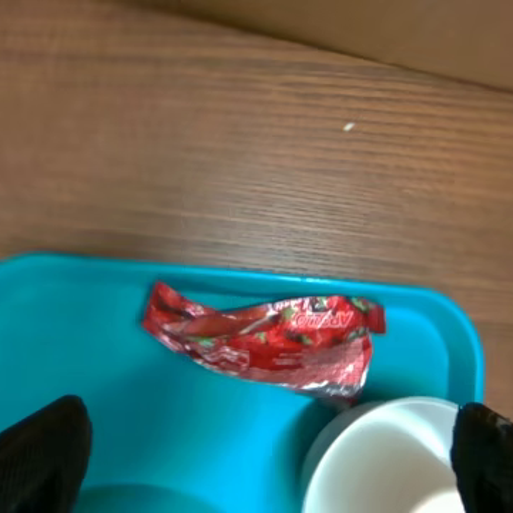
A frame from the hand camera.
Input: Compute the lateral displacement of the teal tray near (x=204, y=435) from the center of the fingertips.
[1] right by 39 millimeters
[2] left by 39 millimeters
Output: 2
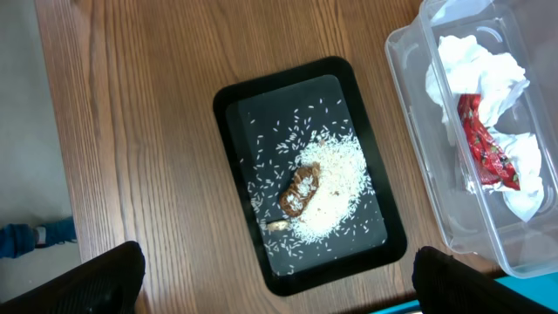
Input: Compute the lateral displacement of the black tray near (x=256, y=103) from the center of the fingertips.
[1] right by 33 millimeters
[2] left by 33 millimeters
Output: 2
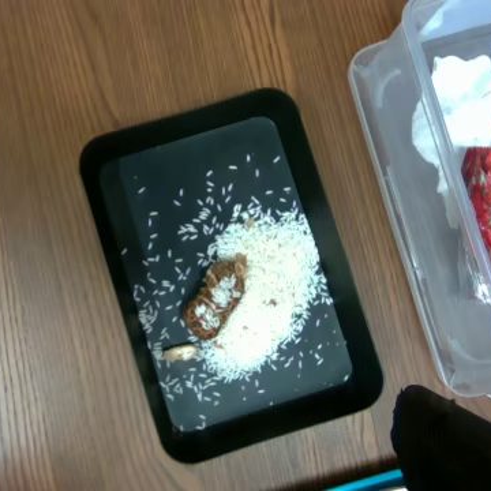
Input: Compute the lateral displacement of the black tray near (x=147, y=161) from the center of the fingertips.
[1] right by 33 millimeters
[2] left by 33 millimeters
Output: 2
